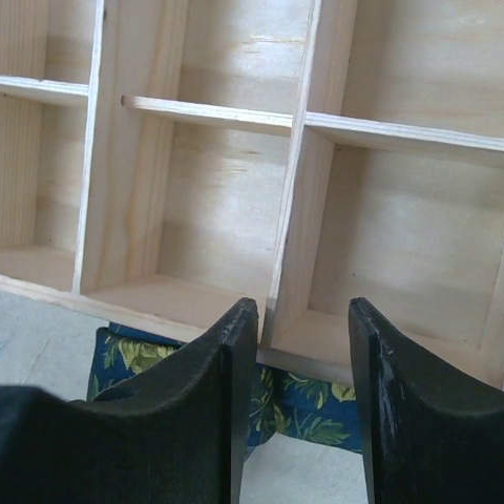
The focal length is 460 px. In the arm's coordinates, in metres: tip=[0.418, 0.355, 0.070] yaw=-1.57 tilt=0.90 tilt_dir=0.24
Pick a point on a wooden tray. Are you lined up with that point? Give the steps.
Wooden tray: pixel (302, 154)
Going straight down, the gripper lands at: (335, 291)
Gap right in the picture ≈ 0.001 m
Gap up in the picture ≈ 0.049 m
Picture right, in the arm's axes = (cos(yaw), sin(yaw)) = (cos(-1.57), sin(-1.57)) = (0.001, -1.000)
Picture up, in the arm's axes = (-sin(yaw), cos(yaw)) = (1.000, 0.001)
Move = gap right · picture right + gap up · picture up = 0.001 · (0.001, -1.000) + 0.049 · (1.000, 0.001) = (0.049, -0.001) m
Target = tip + move = (0.418, 0.355) + (0.049, -0.001) = (0.467, 0.354) m
Length of the move = √(0.049² + (-0.001)²) = 0.049 m
Lined up (within 0.02 m)? 0.049 ≥ 0.02, so no
